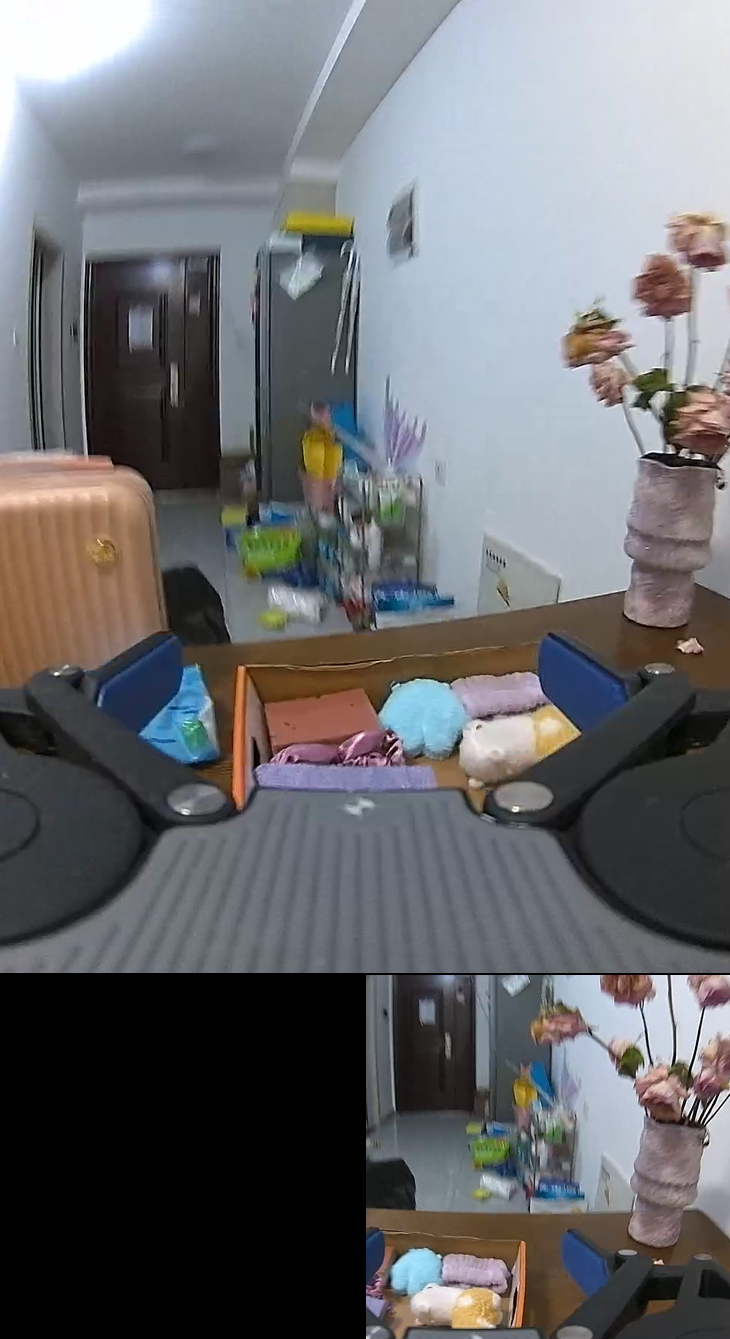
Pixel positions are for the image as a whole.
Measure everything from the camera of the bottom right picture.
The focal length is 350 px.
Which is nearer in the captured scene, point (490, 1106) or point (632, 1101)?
point (632, 1101)

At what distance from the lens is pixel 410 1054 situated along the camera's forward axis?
440.9 centimetres

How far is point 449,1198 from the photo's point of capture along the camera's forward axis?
95.21 inches

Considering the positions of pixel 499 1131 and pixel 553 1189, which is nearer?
pixel 553 1189

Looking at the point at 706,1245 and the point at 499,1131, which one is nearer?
the point at 706,1245

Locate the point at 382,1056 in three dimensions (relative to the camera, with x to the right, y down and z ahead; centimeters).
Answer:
(-210.7, -134.0, 402.3)

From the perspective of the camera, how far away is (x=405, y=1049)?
172.15 inches

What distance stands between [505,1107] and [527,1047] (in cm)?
59.1

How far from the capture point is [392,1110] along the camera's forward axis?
14.953ft

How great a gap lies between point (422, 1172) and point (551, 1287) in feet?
8.262

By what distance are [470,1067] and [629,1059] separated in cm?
442.0

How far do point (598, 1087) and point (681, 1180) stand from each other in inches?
48.72

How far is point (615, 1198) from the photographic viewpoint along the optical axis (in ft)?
4.775

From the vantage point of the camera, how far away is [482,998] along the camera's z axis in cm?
432.7

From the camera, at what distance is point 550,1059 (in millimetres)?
3058

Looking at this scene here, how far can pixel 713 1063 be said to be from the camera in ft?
1.477

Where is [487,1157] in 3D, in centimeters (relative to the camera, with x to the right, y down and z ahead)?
(-51.6, 0.1, 291.6)
